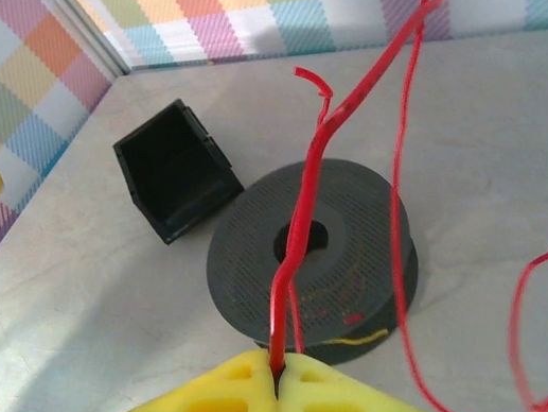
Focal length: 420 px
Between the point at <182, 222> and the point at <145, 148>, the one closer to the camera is the point at <182, 222>.
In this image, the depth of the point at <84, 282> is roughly 58 cm.
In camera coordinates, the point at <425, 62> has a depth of 57 cm.
